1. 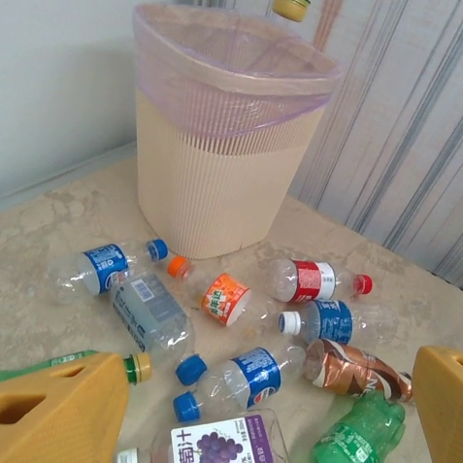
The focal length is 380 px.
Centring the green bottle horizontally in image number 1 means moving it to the left.
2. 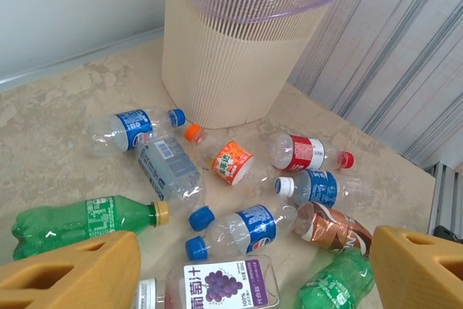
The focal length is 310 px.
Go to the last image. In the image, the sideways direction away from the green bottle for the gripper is right.
